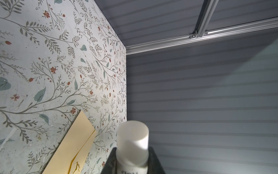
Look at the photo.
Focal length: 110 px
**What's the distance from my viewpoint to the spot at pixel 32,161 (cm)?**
18.6

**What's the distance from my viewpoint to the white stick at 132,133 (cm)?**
7.5

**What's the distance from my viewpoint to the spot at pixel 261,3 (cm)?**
52.3

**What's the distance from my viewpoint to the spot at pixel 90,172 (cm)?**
32.8

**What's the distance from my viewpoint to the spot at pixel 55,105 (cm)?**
23.6

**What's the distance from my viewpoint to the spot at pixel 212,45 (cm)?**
67.5

